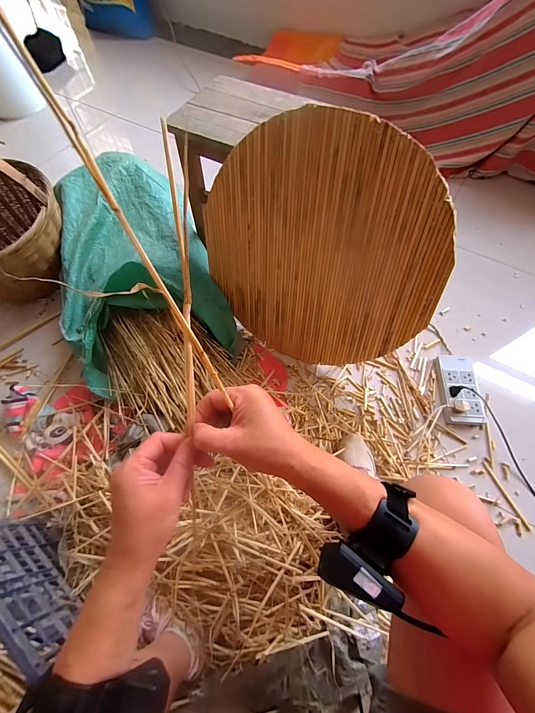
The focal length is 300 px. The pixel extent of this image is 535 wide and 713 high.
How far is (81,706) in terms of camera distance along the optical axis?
0.22 metres

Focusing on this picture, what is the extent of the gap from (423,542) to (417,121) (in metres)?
1.57

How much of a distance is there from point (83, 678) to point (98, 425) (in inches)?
25.51

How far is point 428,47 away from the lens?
1178mm

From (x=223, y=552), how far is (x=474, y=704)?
0.43 meters

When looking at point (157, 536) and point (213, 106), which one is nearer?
point (157, 536)

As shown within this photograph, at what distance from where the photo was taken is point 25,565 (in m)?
0.57

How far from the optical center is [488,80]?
3.511 feet

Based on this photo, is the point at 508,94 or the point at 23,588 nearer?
the point at 23,588

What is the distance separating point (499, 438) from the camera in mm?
814

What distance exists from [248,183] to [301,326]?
14.38 inches

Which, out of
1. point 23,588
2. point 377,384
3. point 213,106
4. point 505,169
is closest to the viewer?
point 23,588

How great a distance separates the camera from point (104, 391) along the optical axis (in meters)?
0.80

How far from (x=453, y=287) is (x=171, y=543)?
106.0cm

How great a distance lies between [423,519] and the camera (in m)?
0.27

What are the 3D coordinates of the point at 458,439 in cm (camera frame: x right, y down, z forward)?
(51.7, 22.4, 82.2)

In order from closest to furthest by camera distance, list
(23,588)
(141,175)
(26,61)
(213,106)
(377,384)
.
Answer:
(23,588), (213,106), (377,384), (141,175), (26,61)

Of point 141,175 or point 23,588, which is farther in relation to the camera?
point 141,175

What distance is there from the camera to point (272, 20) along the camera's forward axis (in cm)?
178.4

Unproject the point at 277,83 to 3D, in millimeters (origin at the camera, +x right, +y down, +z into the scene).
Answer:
(47, -1287, 1429)

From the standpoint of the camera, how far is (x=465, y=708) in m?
0.29

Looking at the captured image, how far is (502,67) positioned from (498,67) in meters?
0.01

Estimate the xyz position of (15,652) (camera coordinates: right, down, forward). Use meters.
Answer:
(-0.352, 0.413, 0.424)
